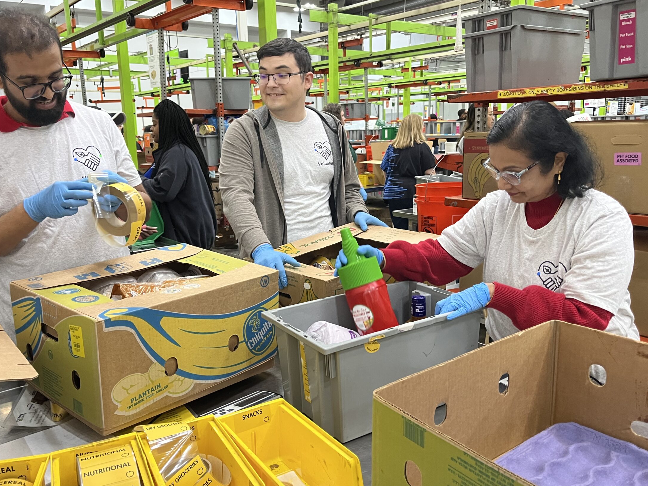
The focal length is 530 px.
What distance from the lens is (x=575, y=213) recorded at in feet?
4.76

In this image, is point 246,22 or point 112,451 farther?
point 246,22

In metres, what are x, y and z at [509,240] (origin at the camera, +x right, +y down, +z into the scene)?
(0.55, -0.01, 1.60)

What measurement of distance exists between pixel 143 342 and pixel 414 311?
718 millimetres

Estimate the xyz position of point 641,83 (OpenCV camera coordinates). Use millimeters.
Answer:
(1233, -620, 2112)

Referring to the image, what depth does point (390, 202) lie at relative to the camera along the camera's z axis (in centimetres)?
635

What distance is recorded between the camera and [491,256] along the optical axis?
166cm

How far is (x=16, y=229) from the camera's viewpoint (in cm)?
144

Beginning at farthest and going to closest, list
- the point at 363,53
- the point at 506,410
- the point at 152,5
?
the point at 363,53 > the point at 152,5 > the point at 506,410

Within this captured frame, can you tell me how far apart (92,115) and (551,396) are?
1.57 metres

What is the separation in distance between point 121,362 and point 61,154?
78cm

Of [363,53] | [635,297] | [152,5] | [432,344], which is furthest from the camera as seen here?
[363,53]

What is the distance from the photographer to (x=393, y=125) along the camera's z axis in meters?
13.6

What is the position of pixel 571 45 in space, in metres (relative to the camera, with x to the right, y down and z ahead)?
(1.19, -0.96, 2.61)

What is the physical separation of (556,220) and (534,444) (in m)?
0.63

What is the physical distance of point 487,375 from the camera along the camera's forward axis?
1.01 m

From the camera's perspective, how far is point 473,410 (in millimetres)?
1013

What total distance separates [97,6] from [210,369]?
5329mm

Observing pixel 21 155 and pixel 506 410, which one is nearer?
pixel 506 410

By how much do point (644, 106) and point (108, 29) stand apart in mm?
11786

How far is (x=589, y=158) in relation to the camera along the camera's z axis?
4.79 feet

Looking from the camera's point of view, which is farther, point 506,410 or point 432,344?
point 432,344

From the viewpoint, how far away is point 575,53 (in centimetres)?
264
